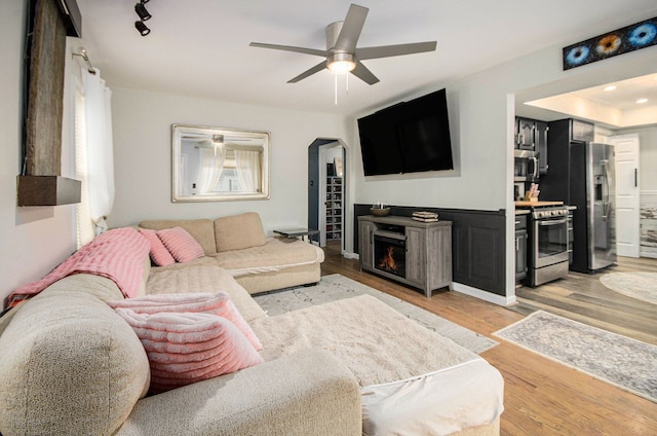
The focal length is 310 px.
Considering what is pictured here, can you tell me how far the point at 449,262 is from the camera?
12.2ft

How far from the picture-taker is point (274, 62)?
3043 mm

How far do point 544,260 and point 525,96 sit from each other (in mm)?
1999

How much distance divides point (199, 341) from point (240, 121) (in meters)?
4.15

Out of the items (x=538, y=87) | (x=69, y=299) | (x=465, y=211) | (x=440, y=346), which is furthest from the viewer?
(x=465, y=211)

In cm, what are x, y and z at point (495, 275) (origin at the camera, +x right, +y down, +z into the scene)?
(178, 61, 332)

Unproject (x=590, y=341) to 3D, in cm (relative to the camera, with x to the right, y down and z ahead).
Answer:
(204, 96, 242)

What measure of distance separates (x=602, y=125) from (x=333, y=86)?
4.67m

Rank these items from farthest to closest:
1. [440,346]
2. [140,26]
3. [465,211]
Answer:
1. [465,211]
2. [140,26]
3. [440,346]

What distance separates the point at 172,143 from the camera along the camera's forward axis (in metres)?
4.09

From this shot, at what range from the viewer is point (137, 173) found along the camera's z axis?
3.93 metres

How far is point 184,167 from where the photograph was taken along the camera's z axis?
419cm

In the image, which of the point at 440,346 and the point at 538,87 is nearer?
the point at 440,346

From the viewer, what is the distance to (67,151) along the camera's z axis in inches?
84.9

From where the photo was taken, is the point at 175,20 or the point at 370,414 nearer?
the point at 370,414

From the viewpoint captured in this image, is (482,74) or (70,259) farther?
(482,74)

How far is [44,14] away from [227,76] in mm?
2165

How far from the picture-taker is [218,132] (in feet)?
14.3

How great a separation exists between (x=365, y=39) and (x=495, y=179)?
195cm

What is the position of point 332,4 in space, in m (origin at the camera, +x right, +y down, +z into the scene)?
(0.02, -1.42, 2.07)

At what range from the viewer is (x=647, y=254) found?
5363mm

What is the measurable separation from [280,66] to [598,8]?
8.44 feet

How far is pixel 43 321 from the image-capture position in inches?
28.9
